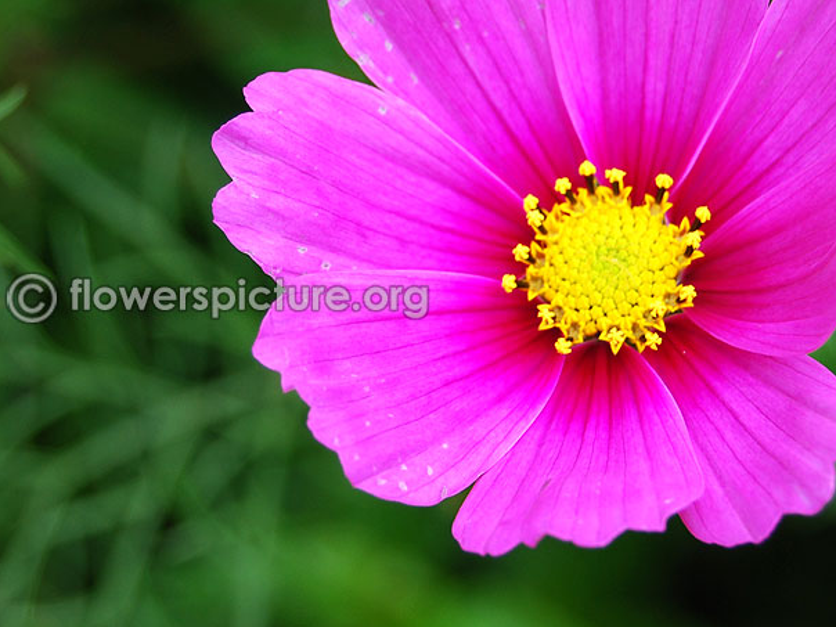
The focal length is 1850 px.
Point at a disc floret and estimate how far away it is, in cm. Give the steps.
Pixel: (608, 260)
Endpoints: (503, 283), (702, 238)
Apparent span = √((702 - 503)² + (283 - 238)²) = 204 px
True span ≈ 2.0 cm
Depth = focal length · true span / apparent span = 1850 · 2.0 / 204 = 18.1 cm
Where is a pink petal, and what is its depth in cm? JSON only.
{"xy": [651, 13], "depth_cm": 17.3}
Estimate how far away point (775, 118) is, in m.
0.171
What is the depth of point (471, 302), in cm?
17.9
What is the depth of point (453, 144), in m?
0.176
